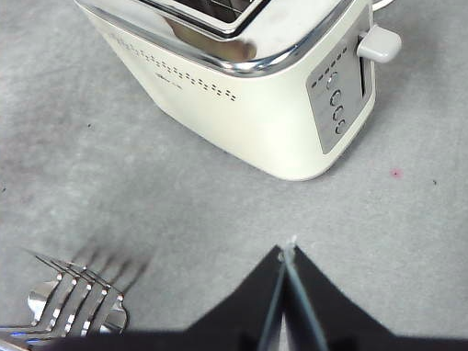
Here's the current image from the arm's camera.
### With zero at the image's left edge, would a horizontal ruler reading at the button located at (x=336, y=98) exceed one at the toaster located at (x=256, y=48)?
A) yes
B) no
A

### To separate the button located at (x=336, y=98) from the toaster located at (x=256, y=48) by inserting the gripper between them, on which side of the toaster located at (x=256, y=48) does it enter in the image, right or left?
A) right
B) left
A

